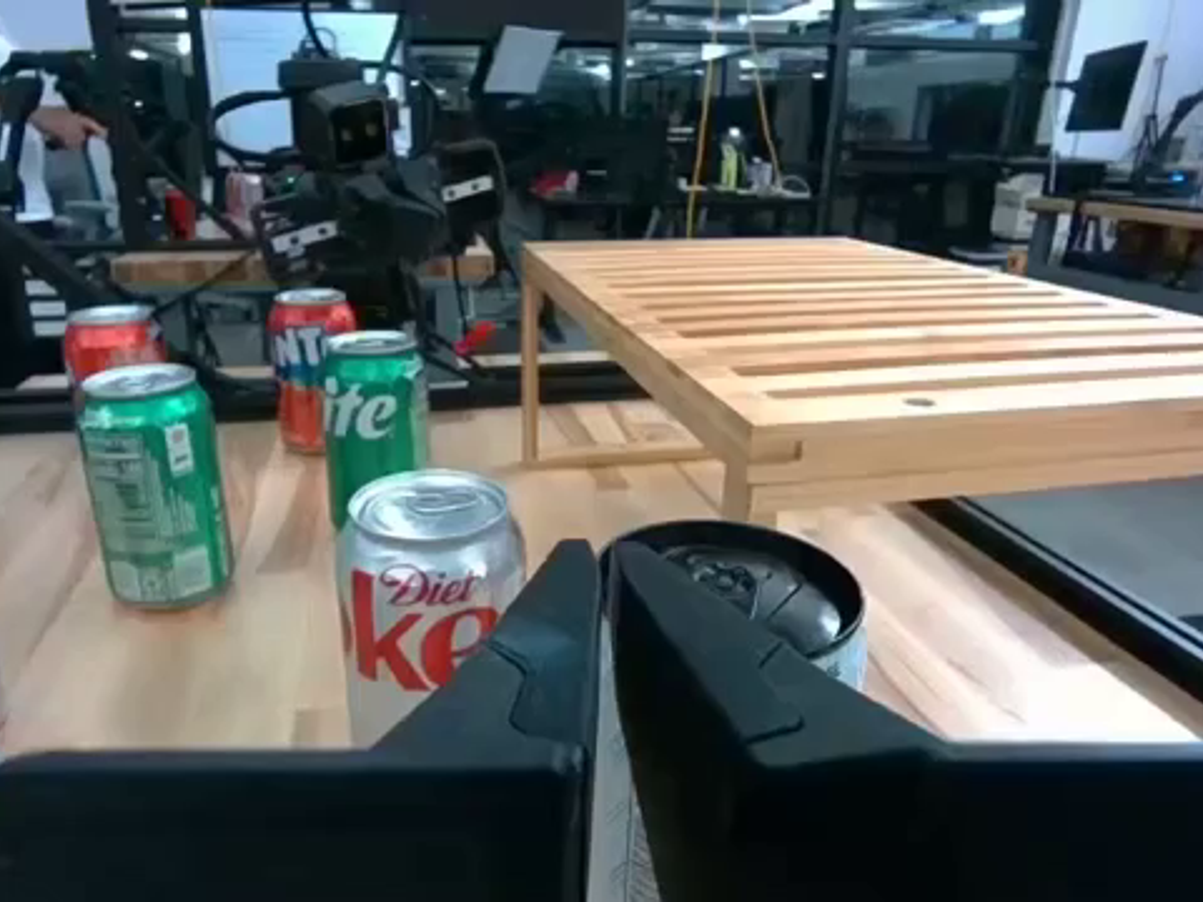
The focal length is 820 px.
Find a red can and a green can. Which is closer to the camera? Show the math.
Red can: pixel (309, 316), depth ≈ 61.9 cm
Green can: pixel (149, 437), depth ≈ 40.0 cm
Comparison: 40.0 < 61.9
Closer: green can
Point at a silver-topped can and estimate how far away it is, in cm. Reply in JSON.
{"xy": [432, 539], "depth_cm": 25.5}
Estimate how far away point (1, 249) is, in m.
0.746
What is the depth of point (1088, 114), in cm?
334.1
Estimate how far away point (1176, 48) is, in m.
3.674
